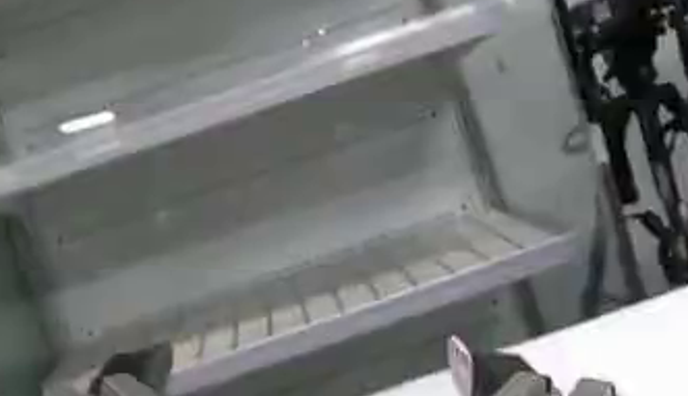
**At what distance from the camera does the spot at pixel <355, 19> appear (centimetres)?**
Somewhere near 137.6 cm.

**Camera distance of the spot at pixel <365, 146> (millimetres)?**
Depth: 1377 mm.

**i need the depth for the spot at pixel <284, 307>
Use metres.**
That's 1.140 m.

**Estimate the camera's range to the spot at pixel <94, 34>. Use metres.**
That's 1.294 m.

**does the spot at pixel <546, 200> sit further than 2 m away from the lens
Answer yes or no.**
No

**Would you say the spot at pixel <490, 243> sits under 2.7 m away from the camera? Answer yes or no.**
Yes

